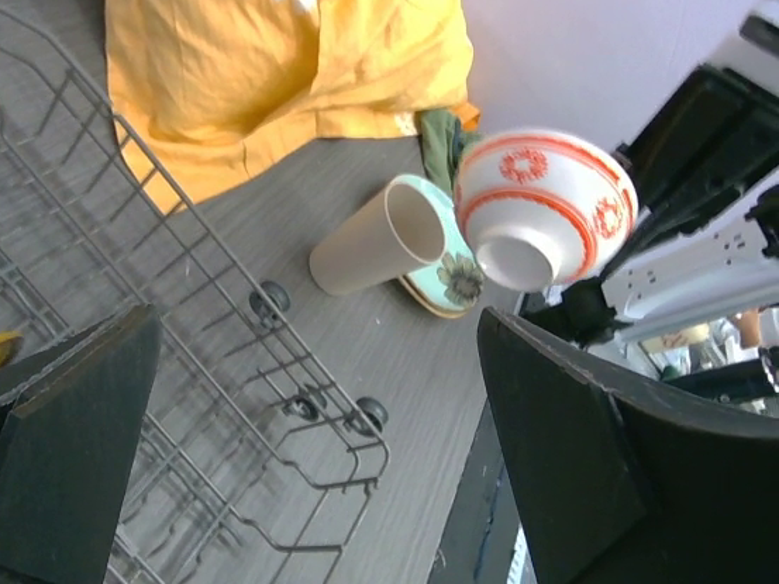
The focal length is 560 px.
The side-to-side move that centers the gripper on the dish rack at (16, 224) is 8.9 in to the left.
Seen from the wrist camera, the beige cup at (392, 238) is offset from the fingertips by 2.4 in to the right.
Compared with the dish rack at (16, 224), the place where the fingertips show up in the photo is lower.
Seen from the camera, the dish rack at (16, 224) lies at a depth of 15.9 in.
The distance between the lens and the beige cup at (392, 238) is 19.7 in.
